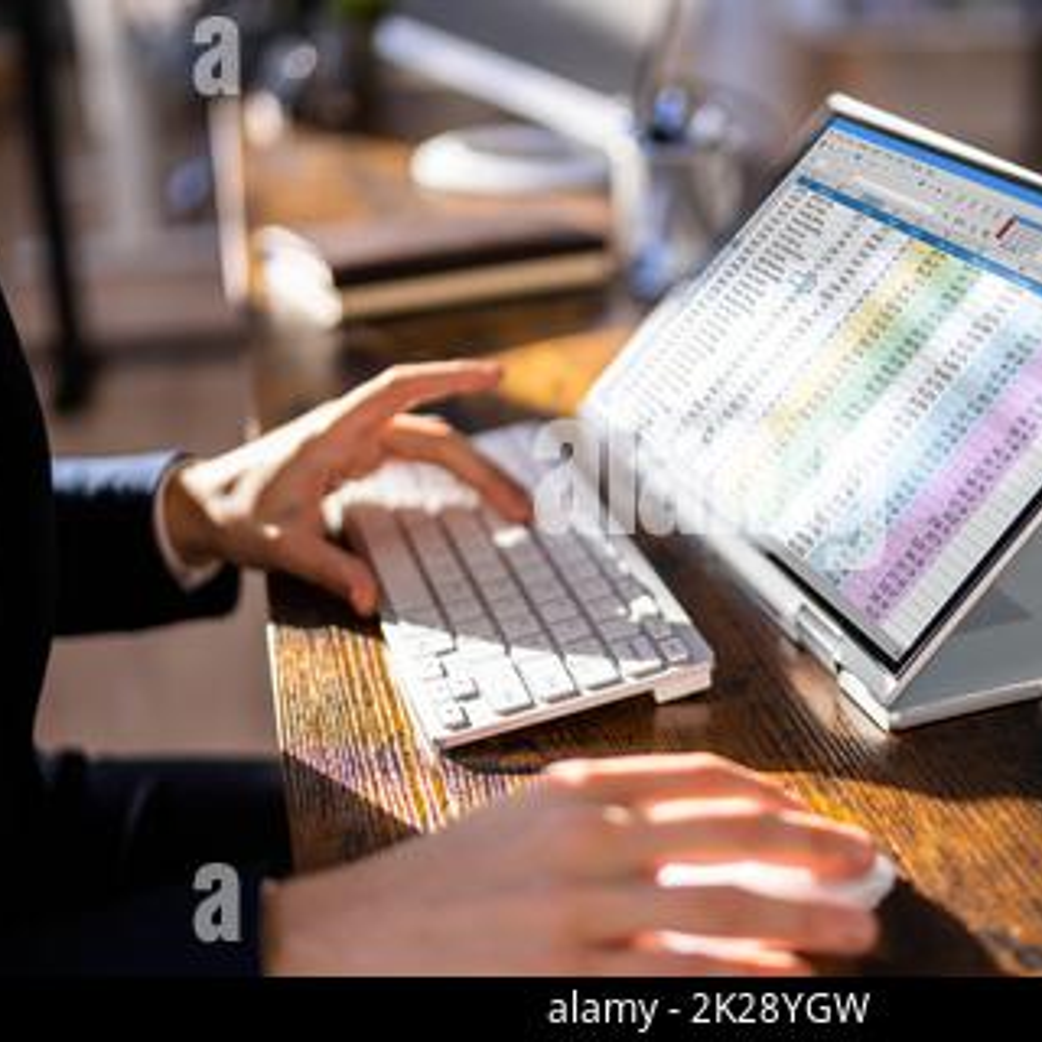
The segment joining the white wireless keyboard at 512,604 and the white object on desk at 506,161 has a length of 83.5 cm.
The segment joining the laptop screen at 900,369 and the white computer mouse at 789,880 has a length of 27.7 cm.
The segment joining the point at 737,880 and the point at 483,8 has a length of 119.0 cm.
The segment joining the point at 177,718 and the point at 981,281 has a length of 127.8 cm.
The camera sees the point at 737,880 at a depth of 90.7 cm.
